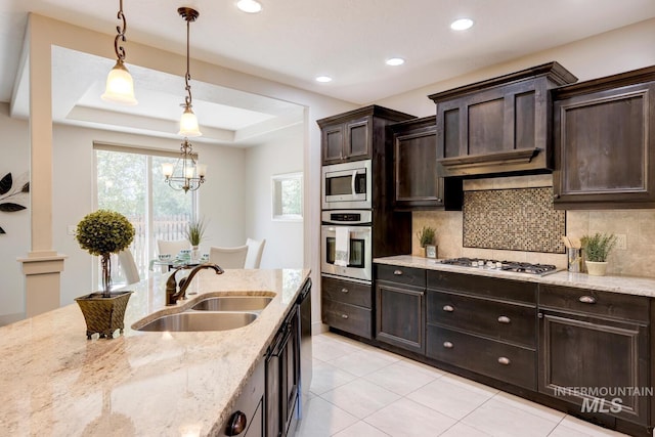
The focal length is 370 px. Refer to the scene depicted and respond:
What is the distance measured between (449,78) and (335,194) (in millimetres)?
1663

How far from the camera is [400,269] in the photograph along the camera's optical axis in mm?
3490

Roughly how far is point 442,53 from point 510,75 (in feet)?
2.10

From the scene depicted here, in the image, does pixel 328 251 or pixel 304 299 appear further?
pixel 328 251

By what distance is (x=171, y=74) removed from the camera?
10.3 ft

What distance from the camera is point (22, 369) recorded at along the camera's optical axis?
108 centimetres

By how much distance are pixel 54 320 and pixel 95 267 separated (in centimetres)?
458

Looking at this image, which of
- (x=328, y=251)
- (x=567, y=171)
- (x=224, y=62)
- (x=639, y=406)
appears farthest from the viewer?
(x=328, y=251)

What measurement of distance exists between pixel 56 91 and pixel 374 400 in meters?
4.04

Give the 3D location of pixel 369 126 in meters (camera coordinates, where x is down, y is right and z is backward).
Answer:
(-0.93, 0.43, -3.72)

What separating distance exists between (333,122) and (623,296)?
9.66 ft

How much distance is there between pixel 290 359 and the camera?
1.97 meters

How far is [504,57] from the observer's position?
3252 millimetres

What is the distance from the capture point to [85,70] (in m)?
3.05

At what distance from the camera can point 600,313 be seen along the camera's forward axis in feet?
7.63

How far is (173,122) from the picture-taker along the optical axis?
588 cm

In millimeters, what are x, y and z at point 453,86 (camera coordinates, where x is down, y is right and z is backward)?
(-1326, 1269, -3717)

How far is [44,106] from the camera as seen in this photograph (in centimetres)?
255

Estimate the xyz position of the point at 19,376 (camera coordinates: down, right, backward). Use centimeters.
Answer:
(45, -87, -105)

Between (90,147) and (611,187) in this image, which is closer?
(611,187)

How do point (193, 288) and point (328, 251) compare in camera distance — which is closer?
point (193, 288)

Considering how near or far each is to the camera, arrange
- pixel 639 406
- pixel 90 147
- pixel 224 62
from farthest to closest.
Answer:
pixel 90 147, pixel 224 62, pixel 639 406

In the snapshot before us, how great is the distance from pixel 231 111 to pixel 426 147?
3014 mm
